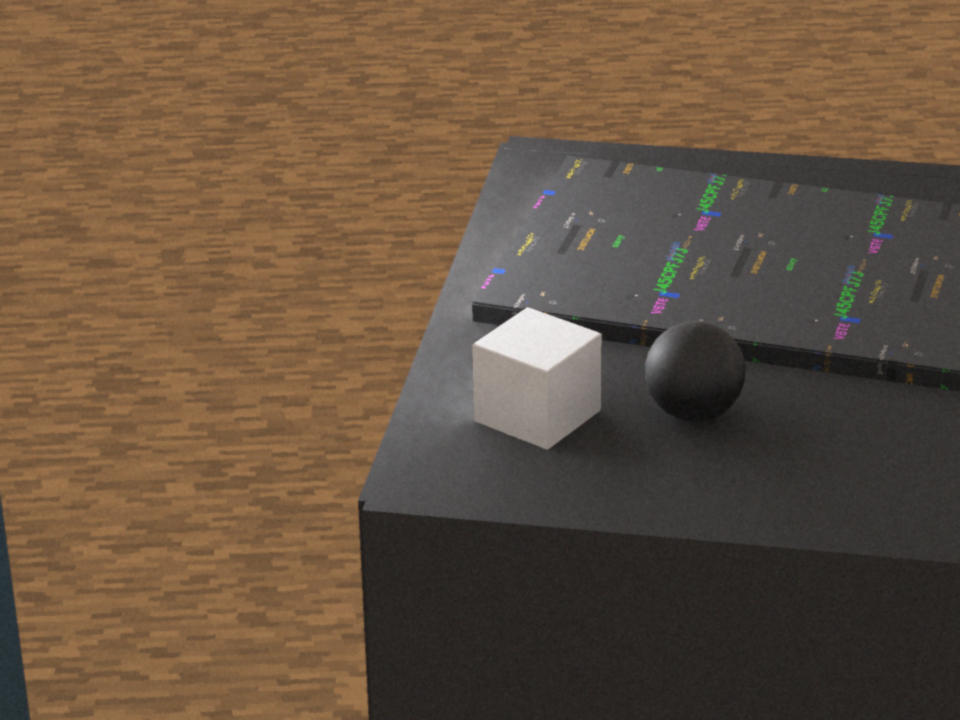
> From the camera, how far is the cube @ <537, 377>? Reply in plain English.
The distance from the camera to the cube @ <537, 377> is 108.7 cm.
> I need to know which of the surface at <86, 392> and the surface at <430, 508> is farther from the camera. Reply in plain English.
In this photo, of the surface at <86, 392> and the surface at <430, 508>, the more distant one is the surface at <86, 392>.
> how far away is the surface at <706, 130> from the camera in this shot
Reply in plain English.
Looking through the camera, the surface at <706, 130> is about 441.2 cm away.
